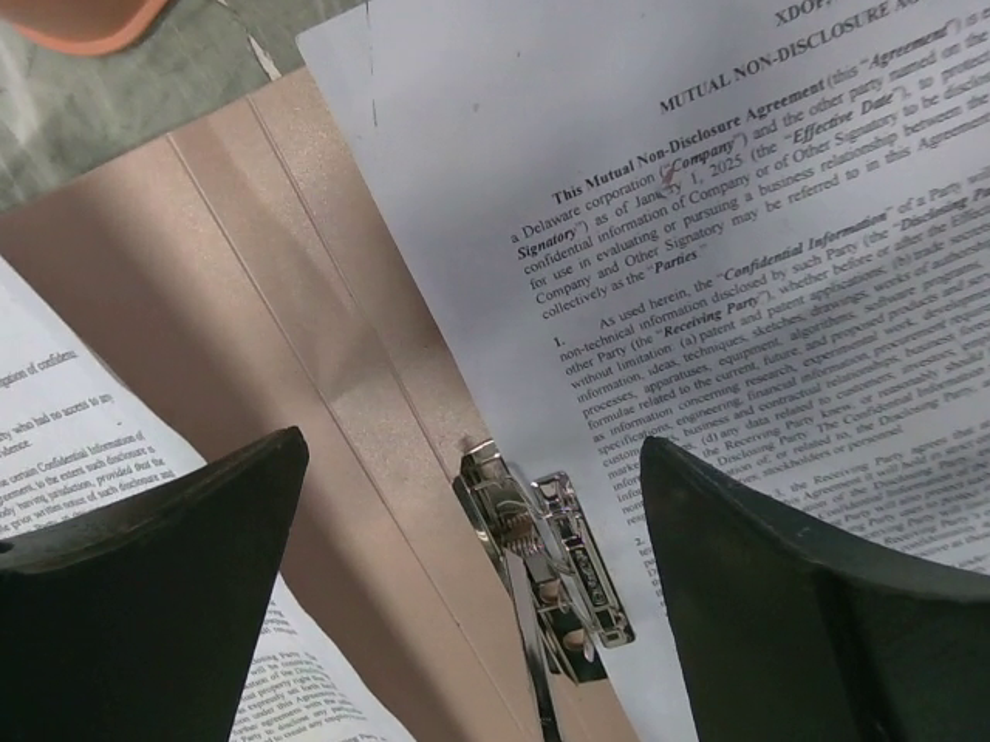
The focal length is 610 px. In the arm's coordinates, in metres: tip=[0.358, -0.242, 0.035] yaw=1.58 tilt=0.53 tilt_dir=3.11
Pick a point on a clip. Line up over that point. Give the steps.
Clip: at (534, 521)
Spot straight below the gripper: (470, 418)
Gap right in the image ≈ 0.019 m
Gap up in the image ≈ -0.032 m
Image right, in the arm's axes = (cos(yaw), sin(yaw)) = (cos(1.58), sin(1.58)) = (-0.009, 1.000)
Image up, in the arm's axes = (-sin(yaw), cos(yaw)) = (-1.000, -0.009)
Move = gap right × image right + gap up × image up = 0.019 × (-0.009, 1.000) + (-0.032) × (-1.000, -0.009) = (0.032, 0.019) m
New position = tip + move = (0.358, -0.242) + (0.032, 0.019) = (0.390, -0.223) m
Distance to move = √(0.032² + 0.019²) = 0.037 m
Already lined up (within 0.02 m)? 0.037 ≥ 0.02, so no
